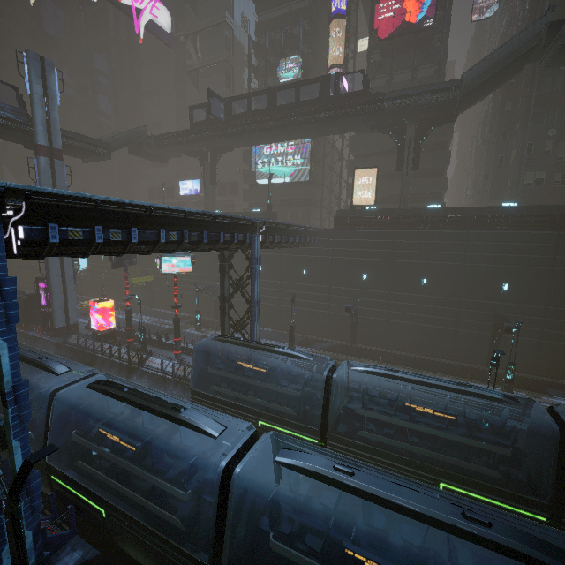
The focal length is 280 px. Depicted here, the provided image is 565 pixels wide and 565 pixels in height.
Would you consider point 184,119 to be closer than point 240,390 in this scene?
No

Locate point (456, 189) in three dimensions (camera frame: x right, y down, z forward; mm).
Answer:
(44052, -23531, 71375)

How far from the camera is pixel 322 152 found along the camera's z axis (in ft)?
142

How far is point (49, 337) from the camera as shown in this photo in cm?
2981

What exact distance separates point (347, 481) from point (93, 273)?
54.0m

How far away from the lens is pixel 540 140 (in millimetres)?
29062

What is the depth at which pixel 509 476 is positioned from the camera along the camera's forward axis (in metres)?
10.6

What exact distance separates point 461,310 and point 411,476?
18.4 m

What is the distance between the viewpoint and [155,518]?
955 cm

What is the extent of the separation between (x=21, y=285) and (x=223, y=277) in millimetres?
62721

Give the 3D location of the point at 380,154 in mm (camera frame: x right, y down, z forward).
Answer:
(13025, -17032, 37719)

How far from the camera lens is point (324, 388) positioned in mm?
13203

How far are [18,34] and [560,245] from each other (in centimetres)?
12190

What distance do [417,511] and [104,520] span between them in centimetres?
1039

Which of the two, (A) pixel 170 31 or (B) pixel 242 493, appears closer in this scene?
(B) pixel 242 493

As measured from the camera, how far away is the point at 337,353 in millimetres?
27453

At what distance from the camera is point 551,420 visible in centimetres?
1010

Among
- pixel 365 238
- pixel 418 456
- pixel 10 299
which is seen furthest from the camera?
pixel 365 238

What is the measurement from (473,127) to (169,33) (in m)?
64.1

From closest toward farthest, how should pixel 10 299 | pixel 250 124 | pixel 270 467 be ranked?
pixel 10 299, pixel 270 467, pixel 250 124

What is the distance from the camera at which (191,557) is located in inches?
314

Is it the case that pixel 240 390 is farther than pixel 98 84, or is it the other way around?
pixel 98 84

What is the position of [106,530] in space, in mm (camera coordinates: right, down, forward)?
(-6215, 8738, 9969)
